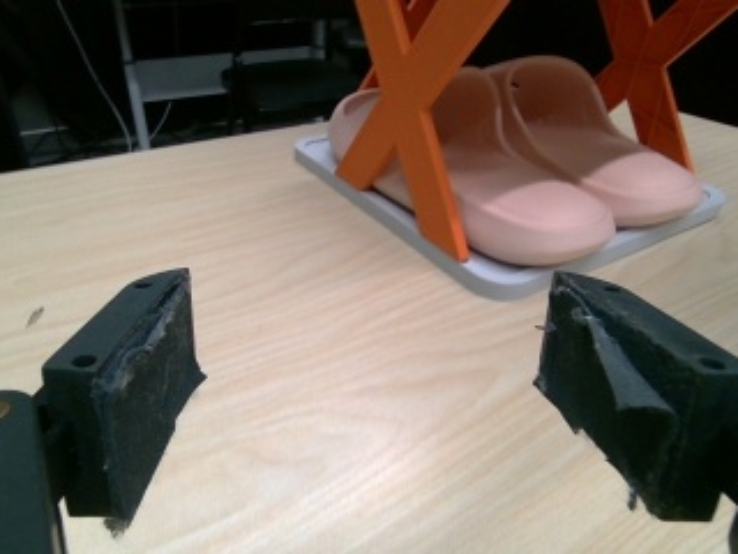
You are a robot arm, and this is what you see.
real distance the surface at (109, 428) to the surface at (291, 40) (mm)	2196
estimated 3D distance, the surface at (300, 238) to the surface at (372, 268) (mm)	57
sensor-to-surface at (109, 428) distance (mm)	65
Euclidean distance the surface at (607, 252) to the surface at (582, 511) (mm)	184
closer to camera (the surface at (300, 238) vs the surface at (582, 511))	surface at (582, 511)
the surface at (291, 40) depth estimate (mm)	2009
depth at the surface at (607, 252) (mm)	325
the surface at (372, 268) distance to camera (mm)	309
